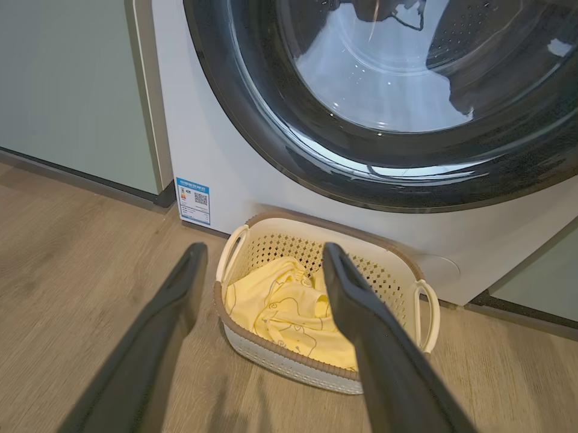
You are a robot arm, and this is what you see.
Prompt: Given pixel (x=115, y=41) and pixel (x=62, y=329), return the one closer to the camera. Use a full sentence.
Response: Pixel (x=115, y=41) and pixel (x=62, y=329) differ in depth, and the closer of them is pixel (x=115, y=41).

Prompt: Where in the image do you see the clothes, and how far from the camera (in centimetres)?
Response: (x=280, y=307), 44.2 centimeters

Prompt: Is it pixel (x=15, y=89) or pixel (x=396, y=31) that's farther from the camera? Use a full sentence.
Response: Comparing pixel (x=15, y=89) with pixel (x=396, y=31), the object at greater depth is pixel (x=15, y=89).

